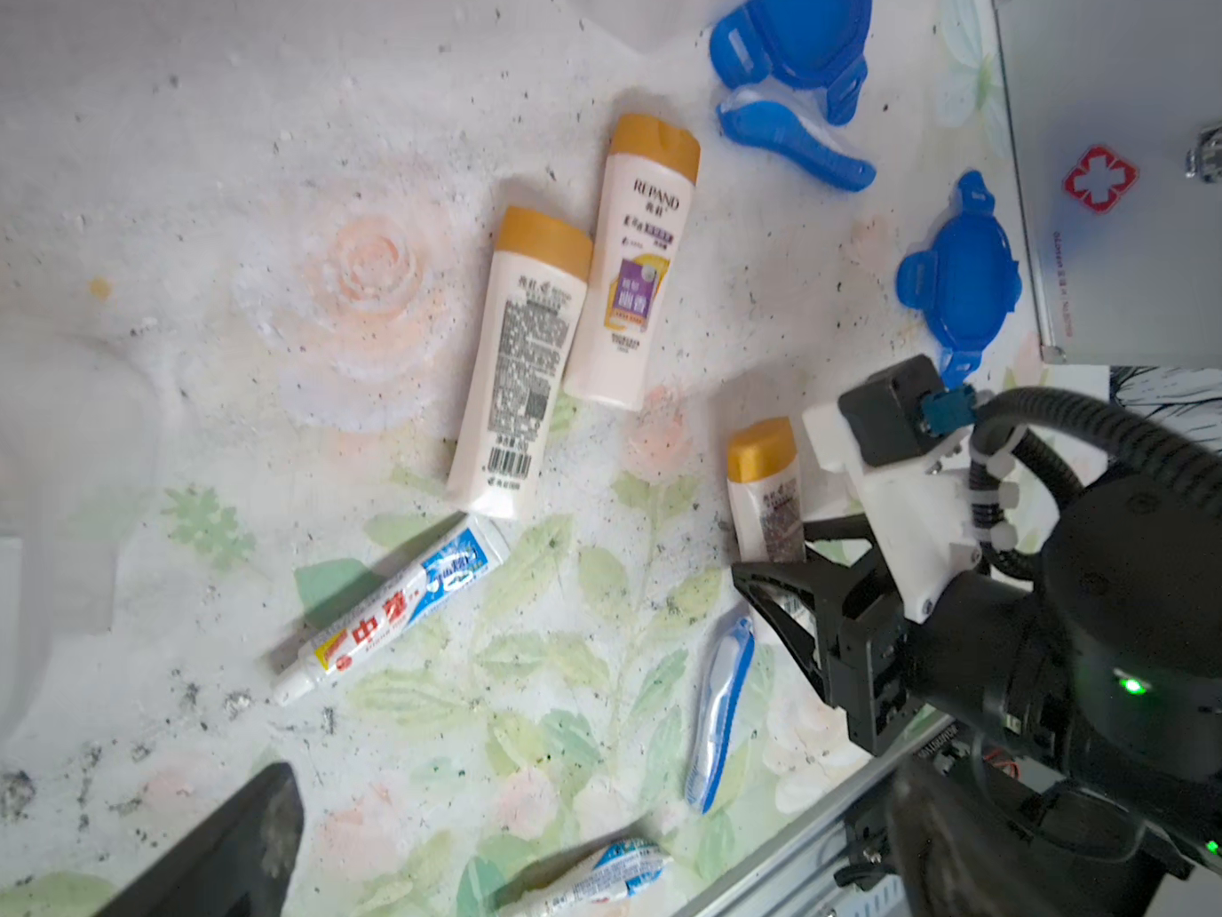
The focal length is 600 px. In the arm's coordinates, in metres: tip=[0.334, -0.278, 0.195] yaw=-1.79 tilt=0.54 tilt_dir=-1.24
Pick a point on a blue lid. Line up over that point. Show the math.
Blue lid: at (796, 31)
Spot straight below the gripper: (408, 506)
Gap right in the picture ≈ 0.204 m
Gap up in the picture ≈ 0.208 m
Picture right, in the arm's axes = (cos(yaw), sin(yaw)) = (cos(-1.79), sin(-1.79)) = (-0.217, -0.976)
Picture up, in the arm's axes = (-sin(yaw), cos(yaw)) = (0.976, -0.217)
Move = gap right × picture right + gap up × picture up = 0.204 × (-0.217, -0.976) + 0.208 × (0.976, -0.217) = (0.159, -0.244) m
Target = tip + move = (0.334, -0.278) + (0.159, -0.244) = (0.493, -0.522) m
Distance to move = √(0.159² + (-0.244)²) = 0.291 m
Lined up before the move (within 0.02 m)? 0.291 ≥ 0.02, so no
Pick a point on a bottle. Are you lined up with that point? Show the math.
Bottle: at (654, 154)
Spot straight below the gripper: (408, 506)
Gap right in the picture ≈ 0.109 m
Gap up in the picture ≈ 0.139 m
Picture right, in the arm's axes = (cos(yaw), sin(yaw)) = (cos(-1.79), sin(-1.79)) = (-0.217, -0.976)
Picture up, in the arm's axes = (-sin(yaw), cos(yaw)) = (0.976, -0.217)
Move = gap right × picture right + gap up × picture up = 0.109 × (-0.217, -0.976) + 0.139 × (0.976, -0.217) = (0.112, -0.137) m
Target = tip + move = (0.334, -0.278) + (0.112, -0.137) = (0.446, -0.415) m
Distance to move = √(0.112² + (-0.137)²) = 0.177 m
Lined up (within 0.02 m)? 0.177 ≥ 0.02, so no
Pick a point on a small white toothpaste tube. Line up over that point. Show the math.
Small white toothpaste tube: at (624, 868)
Spot straight below the gripper: (408, 506)
Gap right in the picture ≈ 0.097 m
Gap up in the picture ≈ -0.201 m
Picture right, in the arm's axes = (cos(yaw), sin(yaw)) = (cos(-1.79), sin(-1.79)) = (-0.217, -0.976)
Picture up, in the arm's axes = (-sin(yaw), cos(yaw)) = (0.976, -0.217)
Move = gap right × picture right + gap up × picture up = 0.097 × (-0.217, -0.976) + (-0.201) × (0.976, -0.217) = (-0.217, -0.051) m
Target = tip + move = (0.334, -0.278) + (-0.217, -0.051) = (0.117, -0.329) m
Distance to move = √((-0.217)² + (-0.051)²) = 0.223 m
Lined up before the move (within 0.02 m)? 0.223 ≥ 0.02, so no
